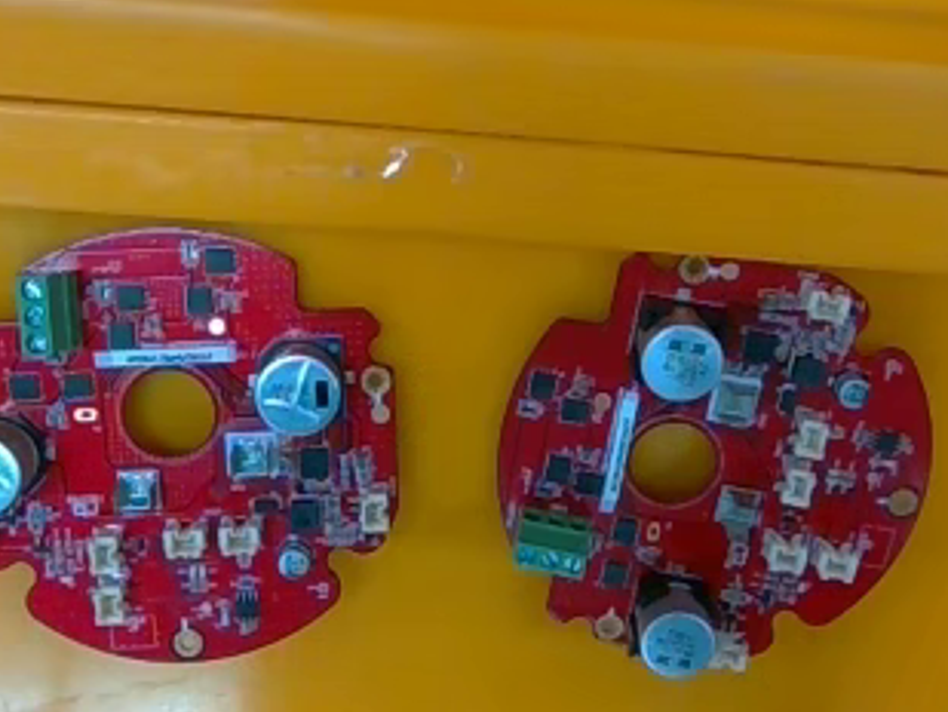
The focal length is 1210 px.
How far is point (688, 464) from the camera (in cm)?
26.1
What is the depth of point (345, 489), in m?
0.251
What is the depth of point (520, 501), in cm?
26.3
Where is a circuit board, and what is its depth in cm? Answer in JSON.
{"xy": [246, 532], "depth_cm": 25.3}
